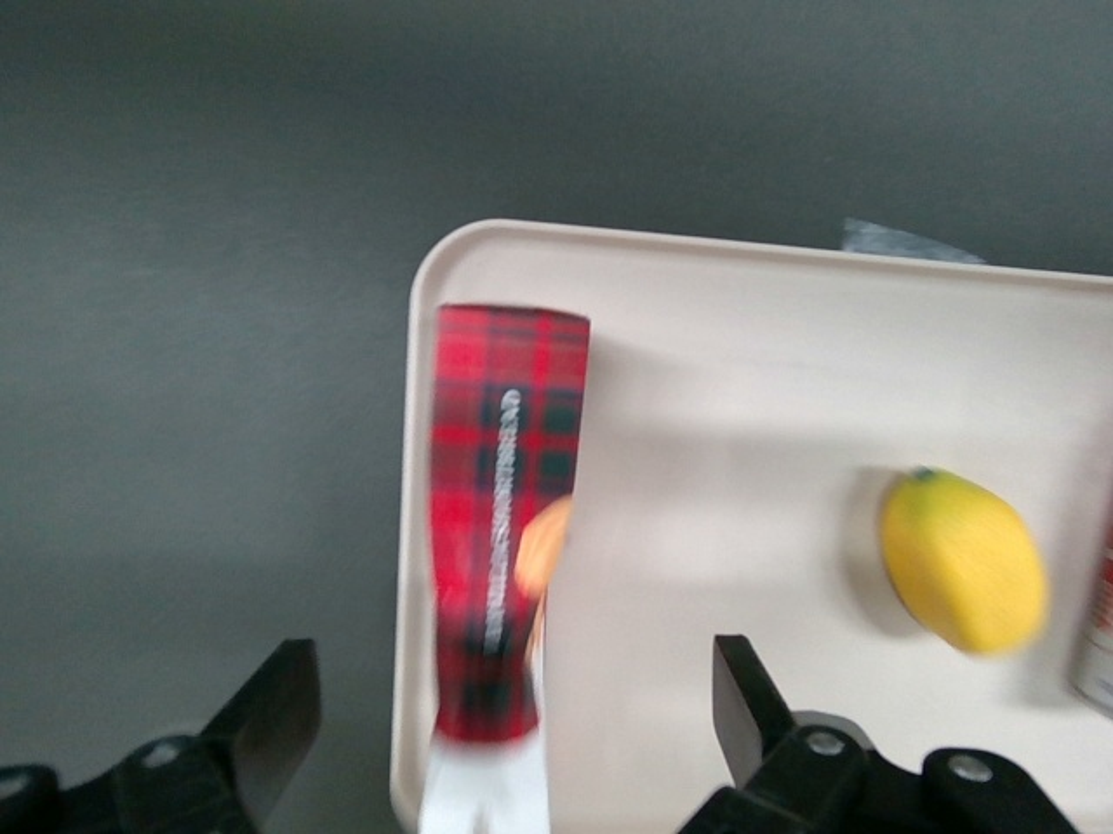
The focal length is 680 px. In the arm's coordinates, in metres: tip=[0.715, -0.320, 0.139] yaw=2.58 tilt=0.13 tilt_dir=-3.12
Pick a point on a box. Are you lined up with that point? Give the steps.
Box: at (506, 541)
Where the gripper would land: (507, 607)
Error right in the image ≈ 0.000 m
Error up in the image ≈ 0.019 m
Image right, in the arm's axes = (cos(yaw), sin(yaw)) = (cos(2.58), sin(2.58)) = (-0.846, 0.533)
Image up, in the arm's axes = (-sin(yaw), cos(yaw)) = (-0.533, -0.846)
Move = error right × image right + error up × image up = 0.000 × (-0.846, 0.533) + 0.019 × (-0.533, -0.846) = (-0.010, -0.016) m
Target = tip + move = (0.715, -0.320) + (-0.010, -0.016) = (0.705, -0.336) m
Distance to move = √((-0.010)² + (-0.016)²) = 0.019 m
Lined up (within 0.02 m)? 0.019 < 0.02, so yes
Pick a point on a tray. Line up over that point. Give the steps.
Tray: at (731, 419)
Where the gripper would land: (507, 607)
Error right in the image ≈ 0.102 m
Error up in the image ≈ 0.041 m
Image right, in the arm's axes = (cos(yaw), sin(yaw)) = (cos(2.58), sin(2.58)) = (-0.846, 0.533)
Image up, in the arm's axes = (-sin(yaw), cos(yaw)) = (-0.533, -0.846)
Move = error right × image right + error up × image up = 0.102 × (-0.846, 0.533) + 0.041 × (-0.533, -0.846) = (-0.108, 0.020) m
Target = tip + move = (0.715, -0.320) + (-0.108, 0.020) = (0.607, -0.300) m
Distance to move = √((-0.108)² + 0.020²) = 0.110 m
Lined up already (within 0.02 m)? 0.110 ≥ 0.02, so no
